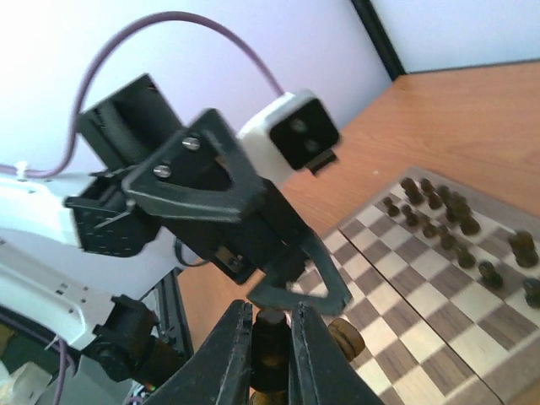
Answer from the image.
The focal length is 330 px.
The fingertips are 9.8 inches off the tabletop.
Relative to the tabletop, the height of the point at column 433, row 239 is 1.0 inches.
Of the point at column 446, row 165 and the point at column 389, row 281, the point at column 446, row 165 is lower.
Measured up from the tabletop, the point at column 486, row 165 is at 0.0 inches.
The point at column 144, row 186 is 11.2 inches above the tabletop.
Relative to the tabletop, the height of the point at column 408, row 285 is 1.0 inches.
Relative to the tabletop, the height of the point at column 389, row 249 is 1.0 inches.
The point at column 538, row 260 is 1.1 inches above the tabletop.
